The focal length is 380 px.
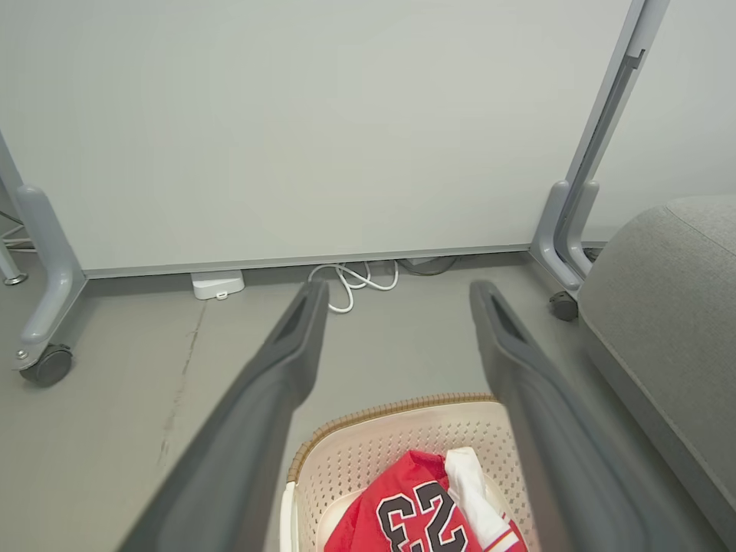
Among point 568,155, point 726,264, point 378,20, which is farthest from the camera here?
point 568,155

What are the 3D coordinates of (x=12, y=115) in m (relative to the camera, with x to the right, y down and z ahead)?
(-0.497, -0.225, 0.546)

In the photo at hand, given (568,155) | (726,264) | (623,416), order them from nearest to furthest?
(726,264) < (623,416) < (568,155)

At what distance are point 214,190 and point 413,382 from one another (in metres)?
0.473

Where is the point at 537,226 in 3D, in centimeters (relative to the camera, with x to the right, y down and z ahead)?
(39.6, -11.5, 83.2)

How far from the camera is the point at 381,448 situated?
18.05 inches

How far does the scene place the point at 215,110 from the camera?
1.907ft

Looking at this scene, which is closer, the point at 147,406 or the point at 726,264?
the point at 726,264

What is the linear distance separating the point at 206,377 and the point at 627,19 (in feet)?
3.074

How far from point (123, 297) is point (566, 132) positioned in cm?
93.3

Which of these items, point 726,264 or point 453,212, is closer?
point 726,264

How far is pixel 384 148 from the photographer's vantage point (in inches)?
25.90

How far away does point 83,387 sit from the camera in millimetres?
623

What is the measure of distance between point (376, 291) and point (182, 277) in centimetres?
41.1

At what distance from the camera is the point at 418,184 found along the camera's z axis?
71.5 cm

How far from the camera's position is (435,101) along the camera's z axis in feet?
2.028

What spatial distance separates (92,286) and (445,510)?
2.589ft

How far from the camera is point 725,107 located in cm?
69.8

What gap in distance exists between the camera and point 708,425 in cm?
39.3

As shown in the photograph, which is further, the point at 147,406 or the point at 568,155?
the point at 568,155

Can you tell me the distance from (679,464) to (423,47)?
69.9cm

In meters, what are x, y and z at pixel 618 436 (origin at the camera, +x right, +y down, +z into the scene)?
(0.405, 0.262, 0.562)

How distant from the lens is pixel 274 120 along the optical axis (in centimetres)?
60.3
